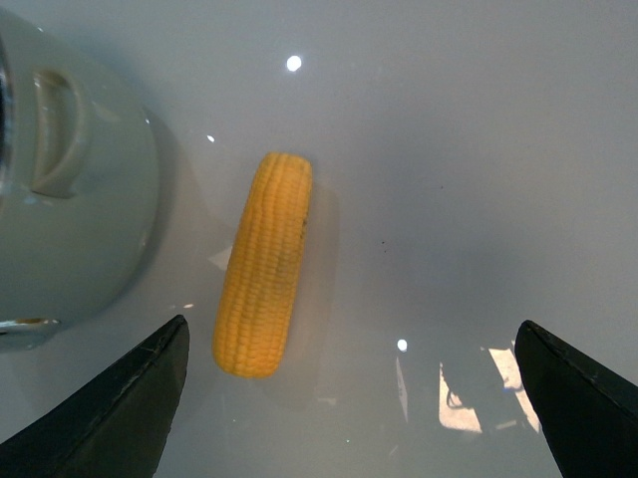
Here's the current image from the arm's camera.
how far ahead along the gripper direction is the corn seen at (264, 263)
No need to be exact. 14 cm more.
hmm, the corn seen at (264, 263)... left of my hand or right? Should be left.
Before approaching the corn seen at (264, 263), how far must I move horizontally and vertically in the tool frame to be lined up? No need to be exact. It's 4 cm to the left and 7 cm down.
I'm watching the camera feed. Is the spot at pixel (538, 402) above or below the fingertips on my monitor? The spot at pixel (538, 402) appears below the fingertips in the picture.
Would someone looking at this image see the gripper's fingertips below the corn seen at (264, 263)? Yes.
